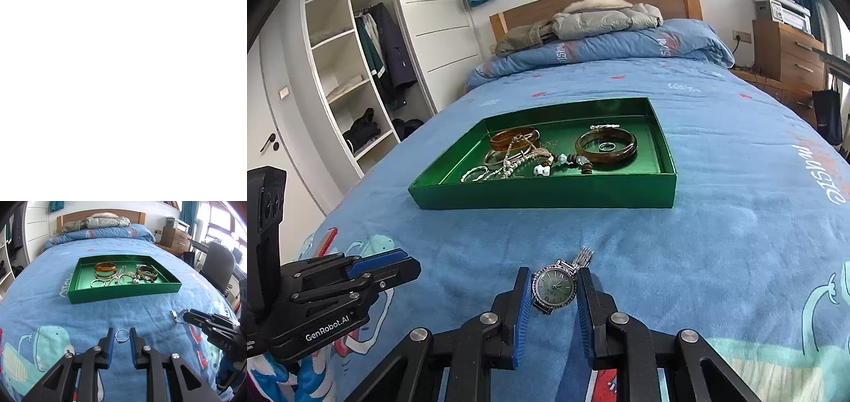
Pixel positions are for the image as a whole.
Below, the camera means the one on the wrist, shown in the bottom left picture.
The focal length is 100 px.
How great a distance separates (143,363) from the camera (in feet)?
0.212

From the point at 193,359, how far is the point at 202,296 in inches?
10.21

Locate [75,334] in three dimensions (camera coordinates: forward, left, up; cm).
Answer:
(15.0, 8.3, -5.3)

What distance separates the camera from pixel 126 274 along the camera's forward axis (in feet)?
0.927

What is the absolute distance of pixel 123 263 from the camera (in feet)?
1.143

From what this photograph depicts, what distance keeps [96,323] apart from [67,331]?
0.058 m

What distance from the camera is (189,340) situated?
15.2 centimetres

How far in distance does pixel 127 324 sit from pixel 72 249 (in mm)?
673

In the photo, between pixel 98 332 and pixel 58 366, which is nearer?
pixel 58 366

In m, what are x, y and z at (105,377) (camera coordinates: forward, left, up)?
(0.112, 0.025, -0.109)

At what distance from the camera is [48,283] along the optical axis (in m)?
0.241

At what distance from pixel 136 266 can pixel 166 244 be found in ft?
5.538

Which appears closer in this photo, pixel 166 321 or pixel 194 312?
pixel 194 312

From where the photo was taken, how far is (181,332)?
0.538 ft

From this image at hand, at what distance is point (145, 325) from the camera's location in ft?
0.569

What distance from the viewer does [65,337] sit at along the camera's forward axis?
142mm

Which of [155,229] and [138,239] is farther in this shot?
[155,229]

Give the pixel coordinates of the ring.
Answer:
(122, 335)

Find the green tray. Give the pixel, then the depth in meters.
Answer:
[123, 292], 0.205 meters
